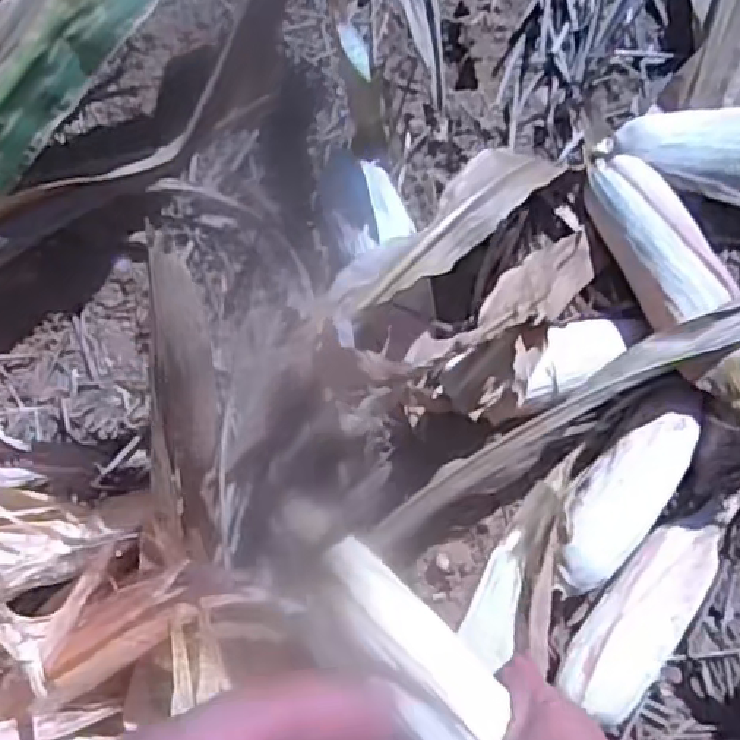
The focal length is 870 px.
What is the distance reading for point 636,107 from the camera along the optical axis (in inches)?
28.04

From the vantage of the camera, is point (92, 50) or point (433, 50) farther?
point (433, 50)

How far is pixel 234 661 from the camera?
1.310ft

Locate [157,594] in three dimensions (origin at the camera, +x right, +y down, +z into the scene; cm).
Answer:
(-10.2, 10.8, 40.9)

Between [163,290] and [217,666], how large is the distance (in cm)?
17.7

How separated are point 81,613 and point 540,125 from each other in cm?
48.0

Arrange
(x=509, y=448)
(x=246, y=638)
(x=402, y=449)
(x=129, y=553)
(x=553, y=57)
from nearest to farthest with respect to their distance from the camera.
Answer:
(x=246, y=638)
(x=129, y=553)
(x=509, y=448)
(x=402, y=449)
(x=553, y=57)

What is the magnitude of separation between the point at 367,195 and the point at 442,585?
279 millimetres

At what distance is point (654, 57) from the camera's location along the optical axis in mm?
720

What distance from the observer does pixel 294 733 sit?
0.14 metres

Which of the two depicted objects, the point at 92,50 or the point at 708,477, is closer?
the point at 92,50

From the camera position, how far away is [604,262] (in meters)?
0.65

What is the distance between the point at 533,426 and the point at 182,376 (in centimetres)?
23.8

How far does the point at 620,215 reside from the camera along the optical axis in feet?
2.05

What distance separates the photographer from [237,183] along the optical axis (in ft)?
2.09

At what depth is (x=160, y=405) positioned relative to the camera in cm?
42.8

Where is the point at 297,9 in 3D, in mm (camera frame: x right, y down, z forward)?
(-57, -283, 702)

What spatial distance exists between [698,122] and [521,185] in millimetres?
171

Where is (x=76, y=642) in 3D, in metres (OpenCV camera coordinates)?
(-0.145, 0.135, 0.420)

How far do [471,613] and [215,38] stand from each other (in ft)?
1.51

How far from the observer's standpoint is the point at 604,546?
582mm

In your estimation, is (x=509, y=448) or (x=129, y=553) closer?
(x=129, y=553)

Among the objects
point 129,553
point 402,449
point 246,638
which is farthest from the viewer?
point 402,449
